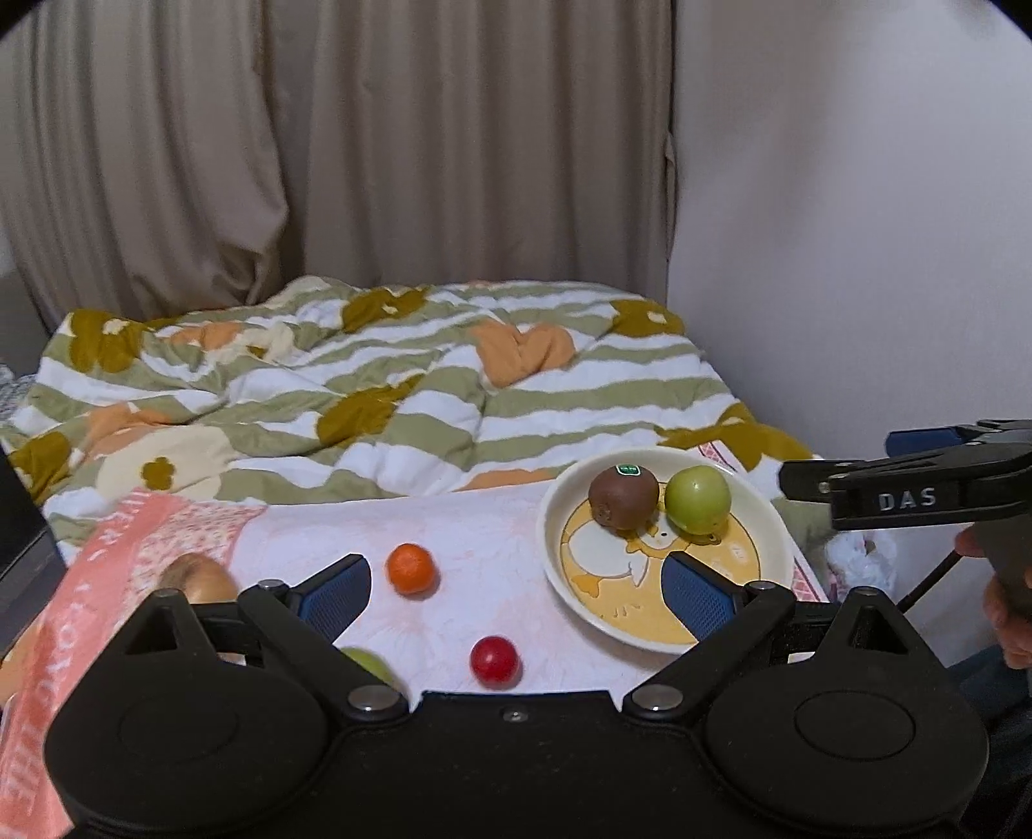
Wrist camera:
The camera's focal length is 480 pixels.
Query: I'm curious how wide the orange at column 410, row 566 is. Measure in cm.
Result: 3.4 cm
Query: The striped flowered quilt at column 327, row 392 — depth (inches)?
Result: 33.3 in
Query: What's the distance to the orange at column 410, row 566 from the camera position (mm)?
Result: 324 mm
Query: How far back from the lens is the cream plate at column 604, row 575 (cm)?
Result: 34.5 cm
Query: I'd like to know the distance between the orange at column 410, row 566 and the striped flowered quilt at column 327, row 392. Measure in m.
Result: 0.620 m
